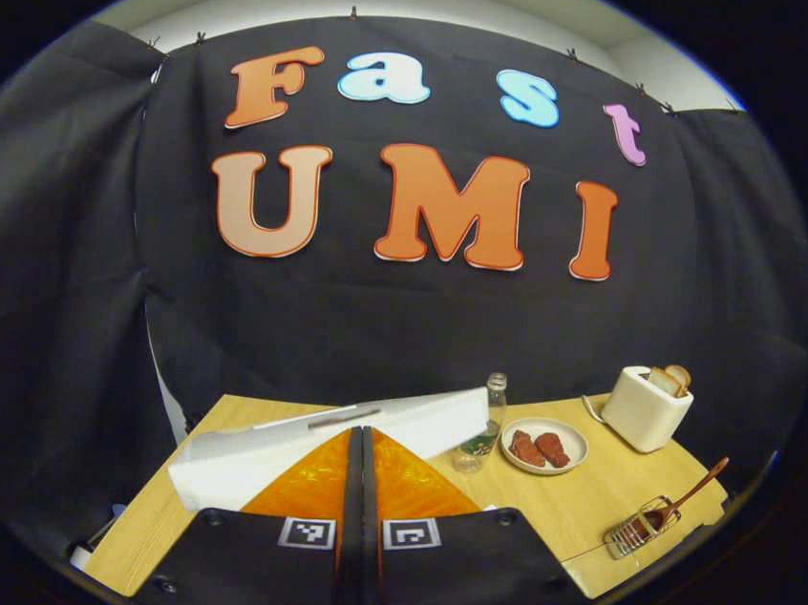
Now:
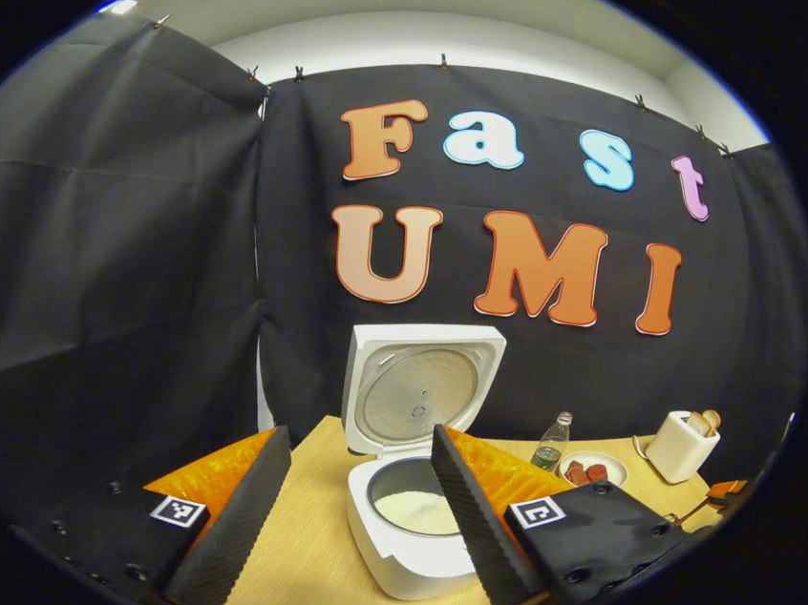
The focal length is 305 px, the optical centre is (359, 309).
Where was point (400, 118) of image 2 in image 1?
[293, 64]
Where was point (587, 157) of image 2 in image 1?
[505, 94]
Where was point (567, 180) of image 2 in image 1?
[481, 114]
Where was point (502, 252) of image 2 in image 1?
[404, 188]
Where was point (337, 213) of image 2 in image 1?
[217, 164]
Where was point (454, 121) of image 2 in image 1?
[353, 62]
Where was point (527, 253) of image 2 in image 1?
[434, 188]
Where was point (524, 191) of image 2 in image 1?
[430, 125]
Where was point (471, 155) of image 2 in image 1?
[368, 91]
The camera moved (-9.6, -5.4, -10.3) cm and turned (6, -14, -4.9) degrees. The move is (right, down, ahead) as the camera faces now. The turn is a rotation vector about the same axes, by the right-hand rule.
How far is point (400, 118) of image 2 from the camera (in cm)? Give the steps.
In image 1: (293, 64)
Lens distortion: too large to triangulate
Depth by eye ≈ 75.6 cm
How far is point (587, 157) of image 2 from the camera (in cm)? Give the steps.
In image 1: (505, 94)
Lens distortion: too large to triangulate
Depth by eye ≈ 58.8 cm
